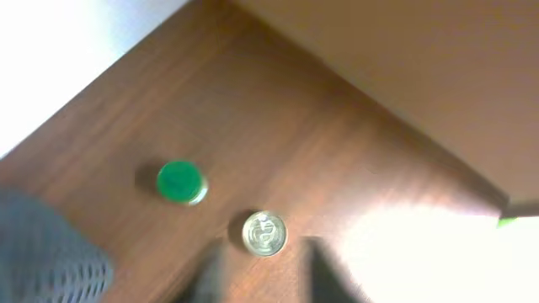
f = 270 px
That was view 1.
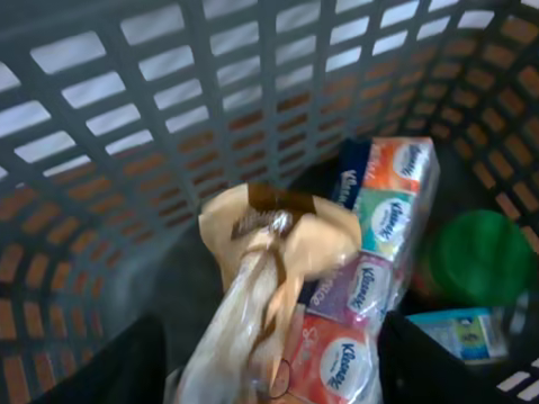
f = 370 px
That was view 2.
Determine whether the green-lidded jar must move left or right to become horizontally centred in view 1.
right
